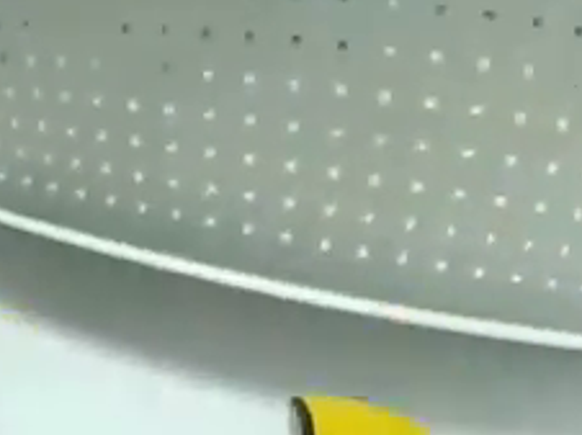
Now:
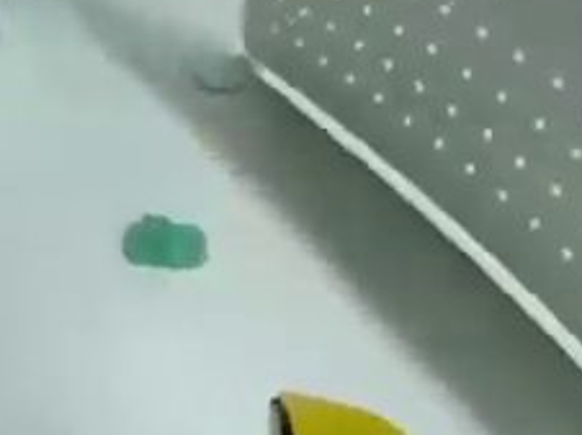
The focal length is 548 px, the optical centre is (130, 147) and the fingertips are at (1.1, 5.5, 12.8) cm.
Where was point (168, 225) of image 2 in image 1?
out of view
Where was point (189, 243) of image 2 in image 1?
out of view
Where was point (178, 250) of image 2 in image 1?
out of view
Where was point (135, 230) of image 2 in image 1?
out of view
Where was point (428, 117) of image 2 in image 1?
[118, 189]
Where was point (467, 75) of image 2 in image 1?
[136, 143]
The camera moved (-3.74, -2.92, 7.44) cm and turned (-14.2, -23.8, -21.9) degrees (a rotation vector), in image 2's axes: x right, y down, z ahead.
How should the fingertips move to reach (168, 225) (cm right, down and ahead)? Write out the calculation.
Same point in image 1: out of view, so can't triangulate
Estimated depth ≈ 29.5 cm
Right of the camera = (x - centre x) × depth / focal length = (168 - 130) × 29.5 / 548 = 2.0 cm
Down from the camera = (y - centre y) × depth / focal length = (225 - 147) × 29.5 / 548 = 4.2 cm
From the fingertips = (right, down, depth) - fingertips = (2.0, 4.2, 29.5) - (1.1, 5.5, 12.8) = (0.9, -1.3, 16.7) cm
Between the fingers? no
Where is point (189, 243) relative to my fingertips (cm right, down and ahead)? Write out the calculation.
Same point in image 1: out of view, so can't triangulate
Estimated depth ≈ 28.8 cm
Right of the camera = (x - centre x) × depth / focal length = (189 - 130) × 28.8 / 548 = 3.1 cm
Down from the camera = (y - centre y) × depth / focal length = (243 - 147) × 28.8 / 548 = 5.0 cm
From the fingertips = (right, down, depth) - fingertips = (3.1, 5.0, 28.8) - (1.1, 5.5, 12.8) = (2.0, -0.5, 16.0) cm
Between the fingers? no
